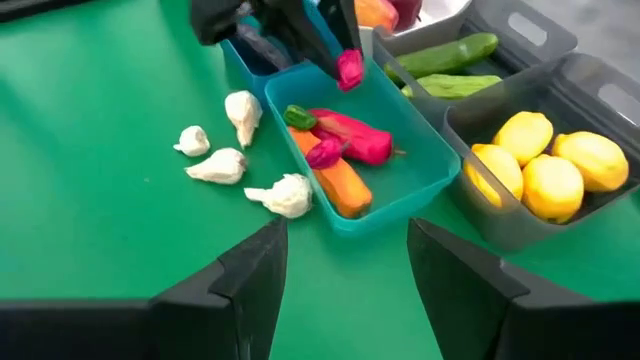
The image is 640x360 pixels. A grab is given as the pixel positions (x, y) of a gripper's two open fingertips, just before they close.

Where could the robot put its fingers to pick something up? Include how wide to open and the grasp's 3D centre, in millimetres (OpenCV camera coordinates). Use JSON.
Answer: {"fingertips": [[209, 199], [231, 146]], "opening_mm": 71, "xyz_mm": [-107, -10, 358]}

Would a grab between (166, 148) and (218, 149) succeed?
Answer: Yes

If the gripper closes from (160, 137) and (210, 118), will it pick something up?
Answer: No

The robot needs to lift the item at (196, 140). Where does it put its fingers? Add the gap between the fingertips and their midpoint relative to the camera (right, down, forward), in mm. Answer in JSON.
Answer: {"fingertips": [[169, 164], [221, 129]], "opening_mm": 73, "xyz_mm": [-143, -40, 380]}

